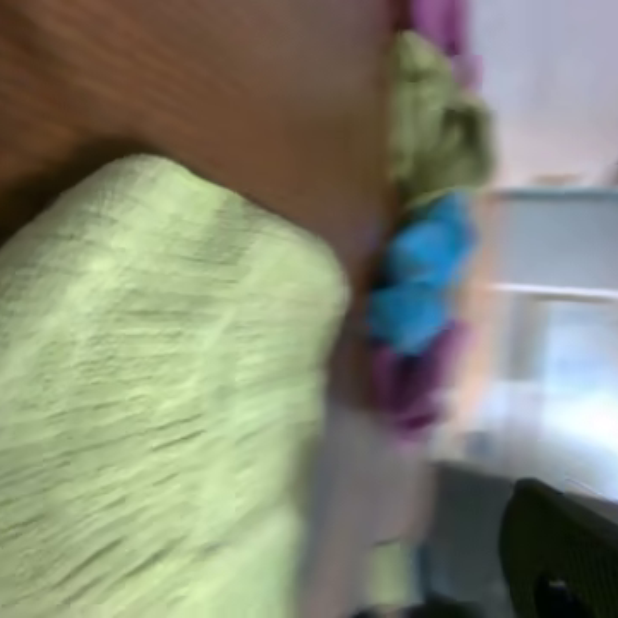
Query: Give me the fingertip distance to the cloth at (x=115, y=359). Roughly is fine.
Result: about 0.10 metres
